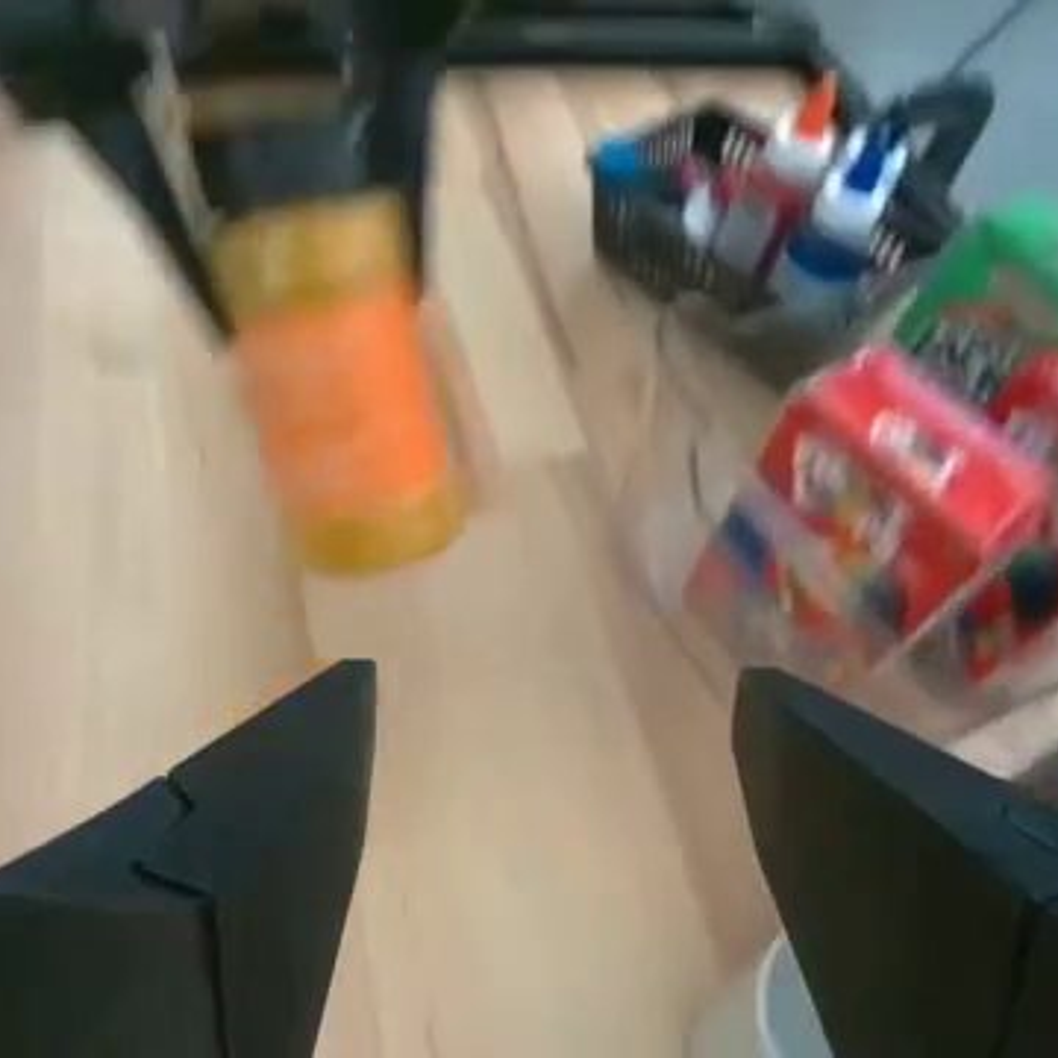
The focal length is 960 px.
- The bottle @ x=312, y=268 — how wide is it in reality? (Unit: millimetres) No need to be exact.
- 45 mm
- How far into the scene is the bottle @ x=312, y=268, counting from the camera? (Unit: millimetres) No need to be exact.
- 216 mm
